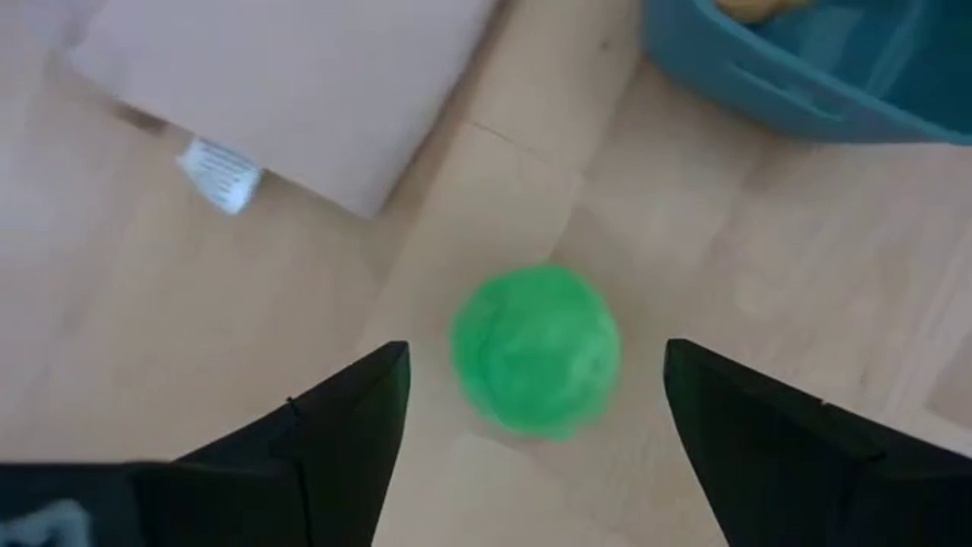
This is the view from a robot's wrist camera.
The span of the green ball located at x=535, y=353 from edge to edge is 5 centimetres.
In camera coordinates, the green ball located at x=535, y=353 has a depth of 12 centimetres.
